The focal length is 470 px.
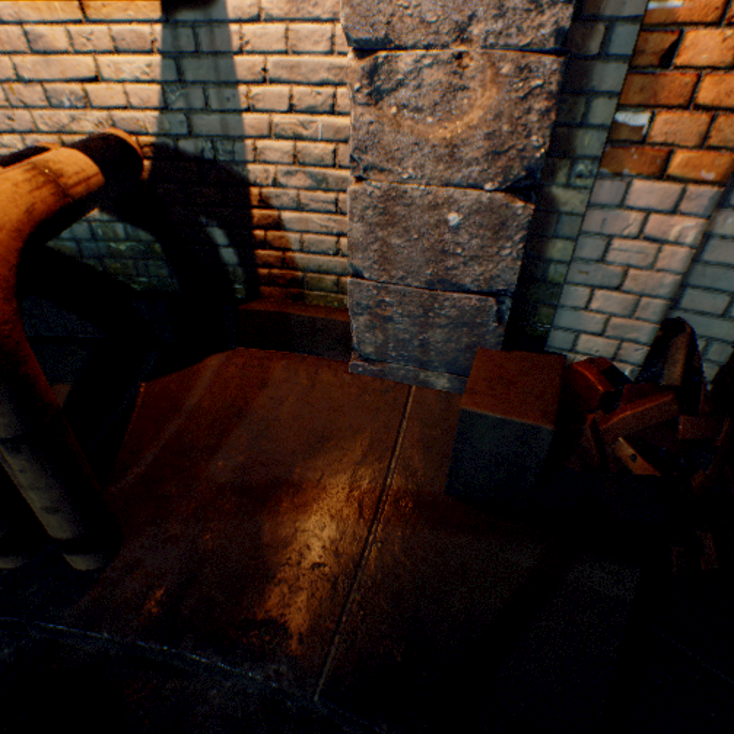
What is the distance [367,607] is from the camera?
1630 mm

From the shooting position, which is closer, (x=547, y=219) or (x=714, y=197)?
(x=714, y=197)

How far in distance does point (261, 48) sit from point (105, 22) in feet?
2.00

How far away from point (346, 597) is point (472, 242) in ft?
4.55

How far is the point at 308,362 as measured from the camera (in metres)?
2.34

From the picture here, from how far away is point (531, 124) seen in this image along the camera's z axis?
154 centimetres

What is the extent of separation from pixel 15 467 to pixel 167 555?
65 cm

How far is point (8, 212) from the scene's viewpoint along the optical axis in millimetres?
1299

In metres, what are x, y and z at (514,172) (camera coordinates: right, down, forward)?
(0.48, -0.63, 1.62)

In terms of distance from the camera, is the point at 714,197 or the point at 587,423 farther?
the point at 587,423

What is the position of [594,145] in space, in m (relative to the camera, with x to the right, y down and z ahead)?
(0.76, -0.74, 1.67)

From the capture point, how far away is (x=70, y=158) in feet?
5.41

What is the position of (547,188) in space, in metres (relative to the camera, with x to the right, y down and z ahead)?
(0.65, -0.64, 1.78)

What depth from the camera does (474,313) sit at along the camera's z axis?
1917mm

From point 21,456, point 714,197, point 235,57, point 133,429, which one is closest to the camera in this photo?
point 21,456

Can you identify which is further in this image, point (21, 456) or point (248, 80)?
point (248, 80)

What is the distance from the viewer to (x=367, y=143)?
5.60ft

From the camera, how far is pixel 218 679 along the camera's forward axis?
1526 millimetres

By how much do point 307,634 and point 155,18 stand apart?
2.29 m

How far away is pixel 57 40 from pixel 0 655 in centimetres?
233

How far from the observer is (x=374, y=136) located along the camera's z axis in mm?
1687

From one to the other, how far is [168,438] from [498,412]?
1.51 meters

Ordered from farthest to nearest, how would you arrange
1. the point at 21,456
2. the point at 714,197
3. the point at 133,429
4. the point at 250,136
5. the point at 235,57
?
the point at 133,429
the point at 250,136
the point at 235,57
the point at 714,197
the point at 21,456
